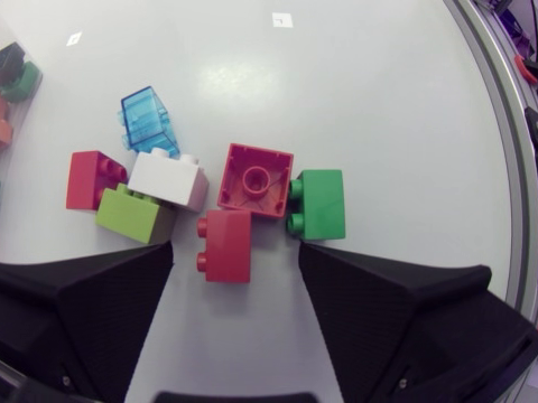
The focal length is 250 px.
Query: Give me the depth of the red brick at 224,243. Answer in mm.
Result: 106 mm.
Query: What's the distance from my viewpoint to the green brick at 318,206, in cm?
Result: 10.7 cm.
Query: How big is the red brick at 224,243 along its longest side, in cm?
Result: 3.1 cm.
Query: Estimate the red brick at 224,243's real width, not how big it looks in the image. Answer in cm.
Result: 1.9 cm.
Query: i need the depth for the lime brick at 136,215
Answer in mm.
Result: 111 mm.
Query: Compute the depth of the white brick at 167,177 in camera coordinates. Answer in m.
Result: 0.114 m.
